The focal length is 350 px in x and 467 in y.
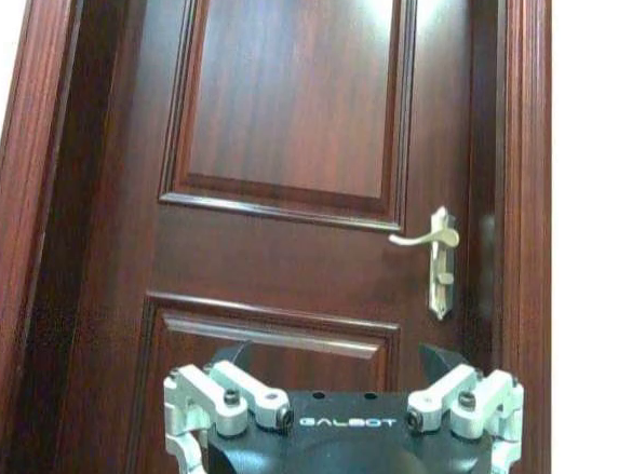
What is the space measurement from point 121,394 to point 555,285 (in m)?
0.725

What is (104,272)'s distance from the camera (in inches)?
24.81

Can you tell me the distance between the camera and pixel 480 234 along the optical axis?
0.592 metres

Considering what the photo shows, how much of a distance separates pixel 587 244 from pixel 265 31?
629mm

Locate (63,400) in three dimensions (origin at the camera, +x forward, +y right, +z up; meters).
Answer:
(0.597, -0.429, -0.208)

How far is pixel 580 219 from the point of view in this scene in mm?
548

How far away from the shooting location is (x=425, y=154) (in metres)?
0.660

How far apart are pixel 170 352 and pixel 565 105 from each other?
0.737 metres

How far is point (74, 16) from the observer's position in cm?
57.7

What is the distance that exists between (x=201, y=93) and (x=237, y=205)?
182mm

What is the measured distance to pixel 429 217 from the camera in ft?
2.119

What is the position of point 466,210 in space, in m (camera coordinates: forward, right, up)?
(0.642, 0.276, 0.037)

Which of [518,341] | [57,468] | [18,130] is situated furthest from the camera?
[57,468]

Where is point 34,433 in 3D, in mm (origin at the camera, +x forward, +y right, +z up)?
(544, -436, -228)

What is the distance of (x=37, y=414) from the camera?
548 millimetres

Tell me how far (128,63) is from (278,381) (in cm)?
53.4

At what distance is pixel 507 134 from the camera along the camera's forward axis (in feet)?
1.810

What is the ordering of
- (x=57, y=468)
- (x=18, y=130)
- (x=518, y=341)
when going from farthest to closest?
(x=57, y=468) > (x=18, y=130) > (x=518, y=341)

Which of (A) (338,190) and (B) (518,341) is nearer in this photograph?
(B) (518,341)

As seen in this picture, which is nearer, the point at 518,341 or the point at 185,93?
the point at 518,341

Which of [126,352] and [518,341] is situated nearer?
[518,341]

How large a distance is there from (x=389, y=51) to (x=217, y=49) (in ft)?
1.104

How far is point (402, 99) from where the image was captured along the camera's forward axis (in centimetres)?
67.4
